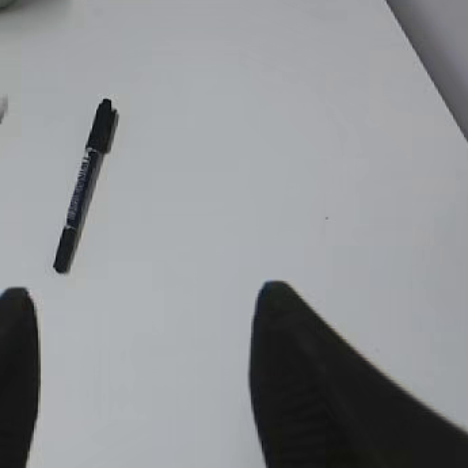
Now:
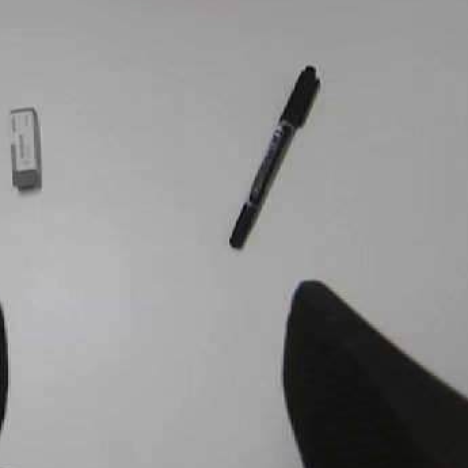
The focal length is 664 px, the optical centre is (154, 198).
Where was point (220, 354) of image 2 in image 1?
[59, 377]
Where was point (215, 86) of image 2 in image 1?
[19, 131]
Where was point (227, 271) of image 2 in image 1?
[56, 297]
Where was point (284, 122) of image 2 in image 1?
[90, 149]
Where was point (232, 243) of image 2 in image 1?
[57, 268]
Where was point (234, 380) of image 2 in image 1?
[76, 399]
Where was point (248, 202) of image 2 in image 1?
[67, 226]
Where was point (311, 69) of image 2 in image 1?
[107, 101]
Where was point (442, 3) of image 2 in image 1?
[213, 36]
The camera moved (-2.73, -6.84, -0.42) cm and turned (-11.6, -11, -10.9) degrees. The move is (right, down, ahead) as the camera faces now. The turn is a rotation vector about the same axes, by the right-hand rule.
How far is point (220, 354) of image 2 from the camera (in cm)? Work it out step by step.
In image 1: (59, 377)
Lens distortion: small
Without the rotation = (59, 377) rotated by (11.6, 11, 10.9) degrees = (170, 229)
Shift in y = 229 − 354 = -125 px
Pixels from centre = 229 − 198 = 31 px
Depth = (focal length × move down − pixels from centre × move ahead) ÷ shift = (664 × (-6.84) − 31 × (-0.42)) ÷ (-125) = (-4541.76 − (-13.02)) ÷ (-125) = -4528.74 ÷ (-125) = 36.2 cm
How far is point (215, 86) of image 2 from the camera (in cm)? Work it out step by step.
In image 1: (19, 131)
Lens distortion: small
Without the rotation = (19, 131) rotated by (11.6, 11, 10.9) degrees = (173, -20)
Shift in y = -20 − 86 = -106 px
Pixels from centre = -20 − 198 = -218 px
Depth = (focal length × move down − pixels from centre × move ahead) ÷ shift = (664 × (-6.84) − (-218) × (-0.42)) ÷ (-106) = (-4541.76 − 91.56) ÷ (-106) = -4633.32 ÷ (-106) = 43.7 cm
